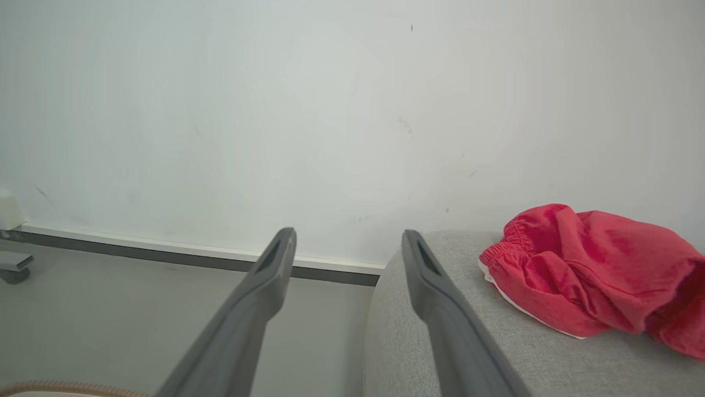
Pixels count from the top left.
What depth does the camera see point (558, 62) at? Reply in plain English.
Roughly 45.4 cm from the viewpoint.
How far is point (307, 346) located from point (521, 71)? Reply in plain English.
The distance is about 68.5 cm.
Using depth, how far is point (558, 62) from point (209, 252)? Reply in plain English.
My estimate is 87.1 cm.
Now find how far point (372, 333) is from point (522, 275). Reply in plain English.
Close to 21.9 cm.
